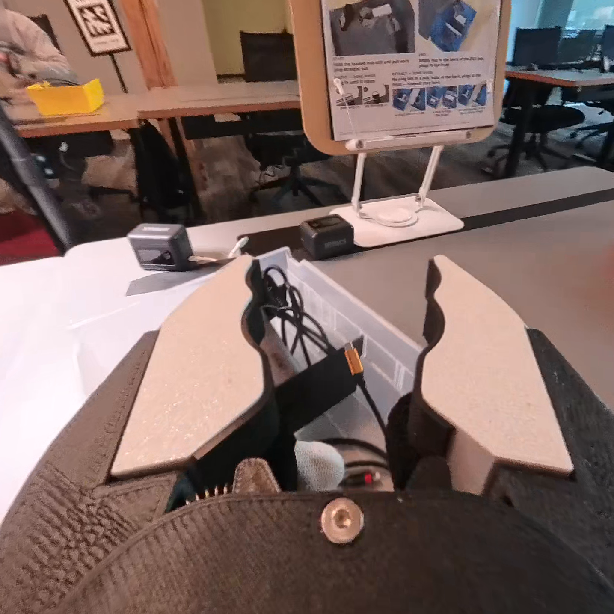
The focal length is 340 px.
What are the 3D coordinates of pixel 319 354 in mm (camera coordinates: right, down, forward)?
(18, 47, 373)

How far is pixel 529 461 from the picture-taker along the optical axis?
5.8 cm

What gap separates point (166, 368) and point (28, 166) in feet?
2.173

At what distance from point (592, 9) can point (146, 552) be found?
6510 mm

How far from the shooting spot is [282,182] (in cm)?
231.9

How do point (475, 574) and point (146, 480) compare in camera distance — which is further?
point (146, 480)

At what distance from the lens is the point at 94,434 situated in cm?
7.2

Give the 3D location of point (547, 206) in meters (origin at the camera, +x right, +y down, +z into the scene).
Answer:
(0.506, -0.214, 0.648)

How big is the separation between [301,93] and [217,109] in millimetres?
1207

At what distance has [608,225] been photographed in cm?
57.4

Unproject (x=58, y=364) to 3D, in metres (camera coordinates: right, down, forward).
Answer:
(-0.271, 0.060, 0.429)

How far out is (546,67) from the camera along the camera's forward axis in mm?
2160

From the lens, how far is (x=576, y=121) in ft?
7.716

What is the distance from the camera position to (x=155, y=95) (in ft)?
5.741

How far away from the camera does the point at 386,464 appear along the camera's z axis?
298 mm

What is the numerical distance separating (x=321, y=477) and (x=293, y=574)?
194 millimetres

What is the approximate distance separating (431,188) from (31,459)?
8.868 feet

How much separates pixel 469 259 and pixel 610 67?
2.780 meters

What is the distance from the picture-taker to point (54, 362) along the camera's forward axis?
17.06 inches
